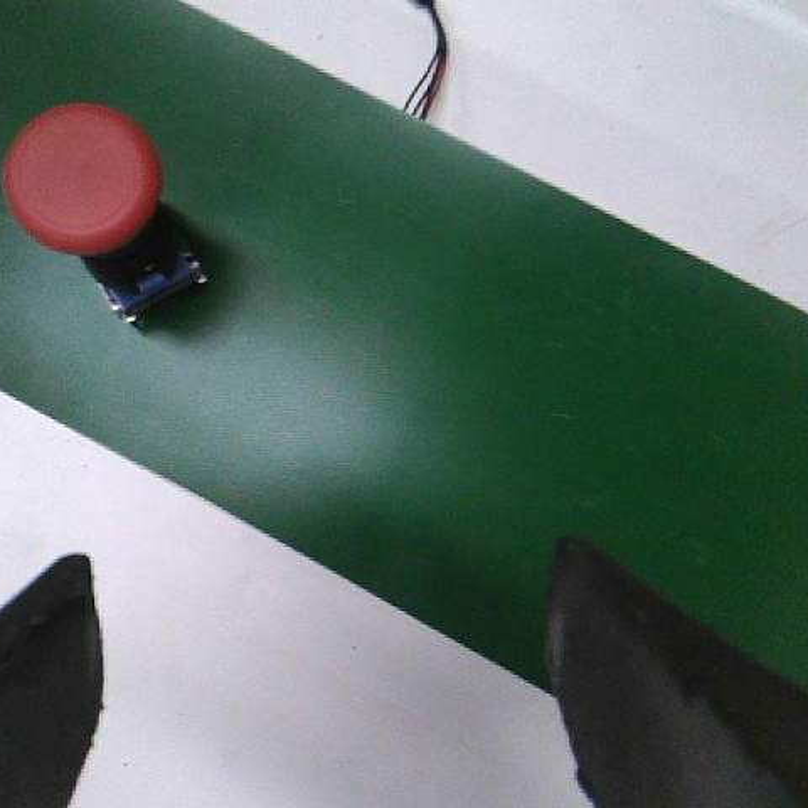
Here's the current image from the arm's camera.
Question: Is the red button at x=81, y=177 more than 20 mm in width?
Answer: Yes.

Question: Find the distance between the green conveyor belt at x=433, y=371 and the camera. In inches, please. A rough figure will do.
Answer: I'd say 11 in.

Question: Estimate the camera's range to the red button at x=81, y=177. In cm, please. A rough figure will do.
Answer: Estimated at 19 cm.

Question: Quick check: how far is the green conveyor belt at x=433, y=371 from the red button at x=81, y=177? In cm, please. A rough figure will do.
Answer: Close to 13 cm.

